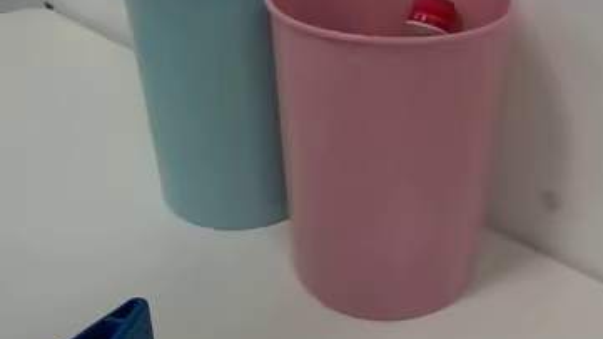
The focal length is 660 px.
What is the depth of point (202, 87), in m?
0.489
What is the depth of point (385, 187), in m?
0.418
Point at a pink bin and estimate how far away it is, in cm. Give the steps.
Location: (385, 156)
Edge pixels: (284, 140), (490, 140)
Apparent size = 490 - 284 = 206 px
Real size ≈ 13.8 cm
Depth = focal length · real size / apparent size = 660 · 13.8 / 206 = 44.2 cm
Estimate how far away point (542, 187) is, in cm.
52.7
